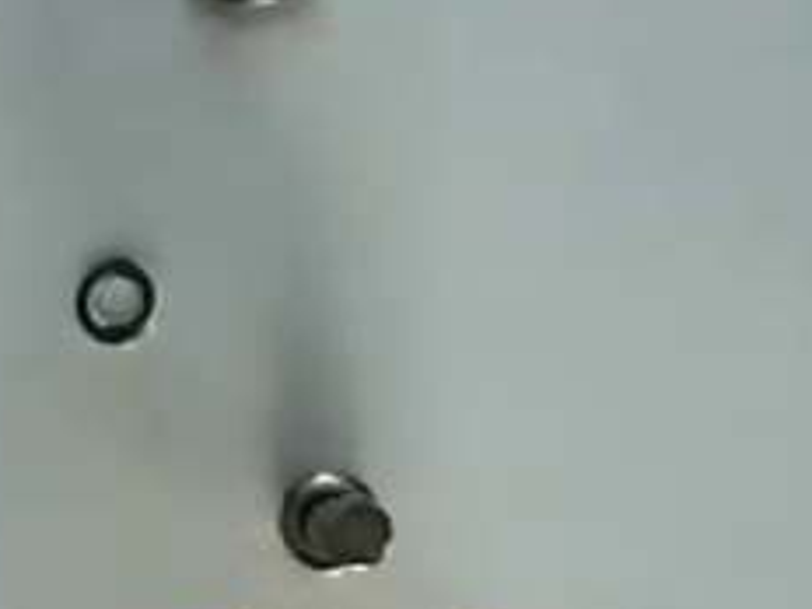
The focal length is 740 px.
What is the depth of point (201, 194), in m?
0.16
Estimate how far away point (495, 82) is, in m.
0.17
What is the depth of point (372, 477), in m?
0.15
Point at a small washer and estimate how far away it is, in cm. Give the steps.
Pixel: (117, 299)
Edges: (117, 257), (117, 344)
Size in the image = 344 − 257 = 87 px
Real size ≈ 1.9 cm
Depth = focal length × real size / size in the image = 740 × 1.9 / 87 = 16.2 cm
